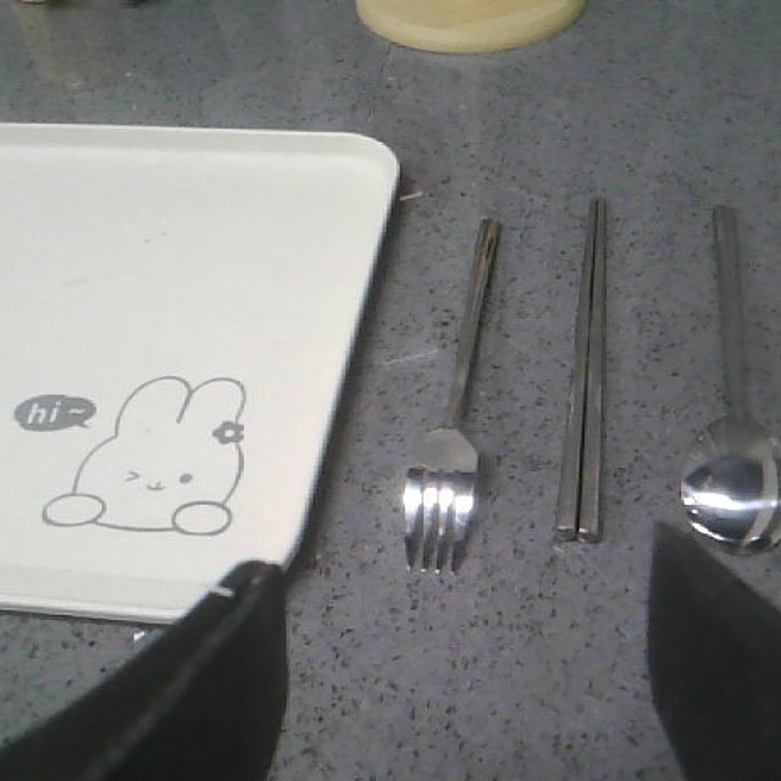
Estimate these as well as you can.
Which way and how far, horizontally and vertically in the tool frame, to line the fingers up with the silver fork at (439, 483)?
left by 1.0 centimetres, down by 6.4 centimetres
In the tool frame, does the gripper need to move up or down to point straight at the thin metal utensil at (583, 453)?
down
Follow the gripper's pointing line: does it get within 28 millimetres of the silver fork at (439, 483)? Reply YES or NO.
NO
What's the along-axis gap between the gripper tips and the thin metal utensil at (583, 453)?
roughly 17.5 centimetres
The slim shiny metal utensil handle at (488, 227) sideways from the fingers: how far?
right by 1.0 centimetres
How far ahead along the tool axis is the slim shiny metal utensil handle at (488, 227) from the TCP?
roughly 28.9 centimetres
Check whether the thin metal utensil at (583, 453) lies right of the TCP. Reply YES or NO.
YES
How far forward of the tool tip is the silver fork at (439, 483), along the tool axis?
roughly 16.4 centimetres
